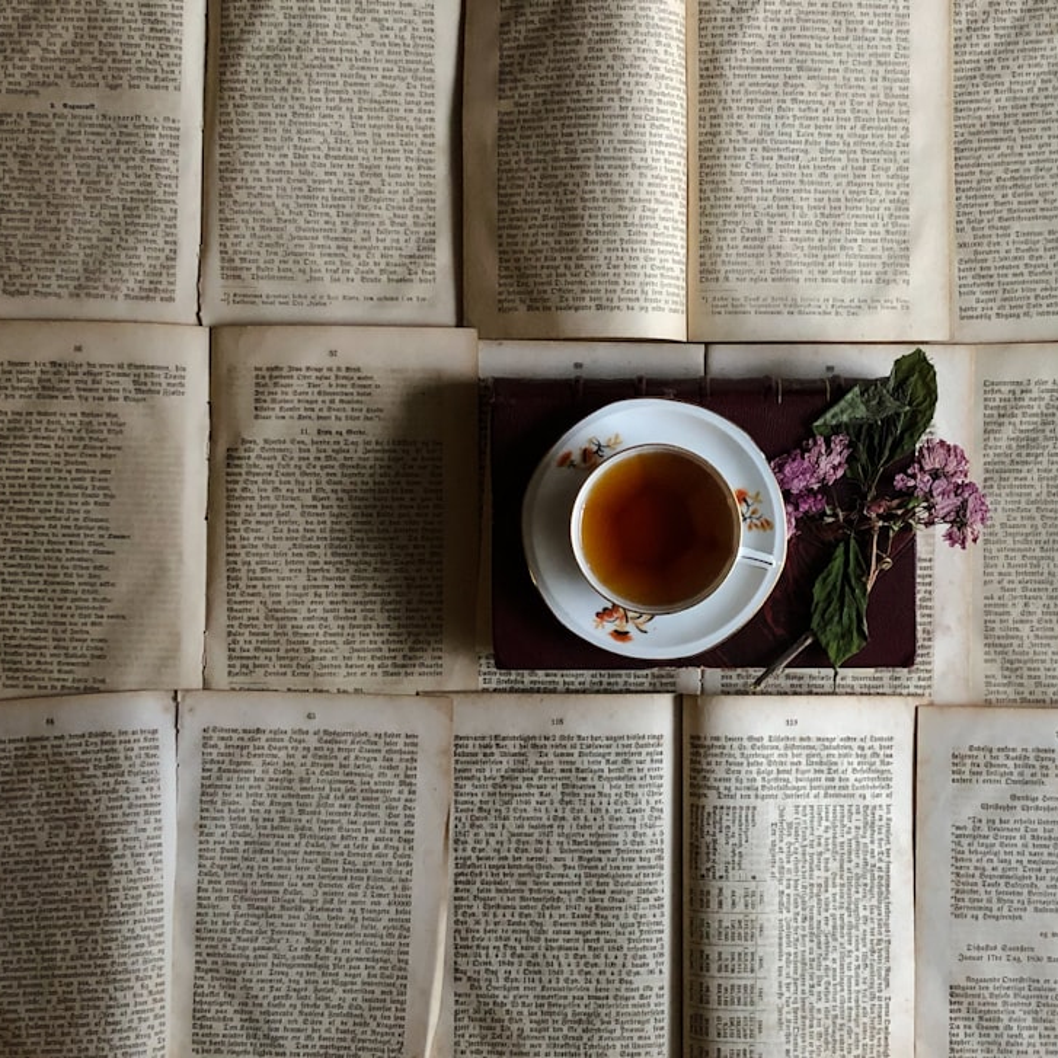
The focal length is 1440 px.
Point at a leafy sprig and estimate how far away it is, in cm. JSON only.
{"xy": [873, 498], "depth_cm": 77.7}
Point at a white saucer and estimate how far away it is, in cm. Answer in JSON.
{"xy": [556, 529], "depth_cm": 75.7}
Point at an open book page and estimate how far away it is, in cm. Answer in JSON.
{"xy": [342, 508], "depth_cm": 81.9}
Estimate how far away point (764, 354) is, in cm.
82.4
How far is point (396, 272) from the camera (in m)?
0.82
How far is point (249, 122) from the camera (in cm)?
82.1
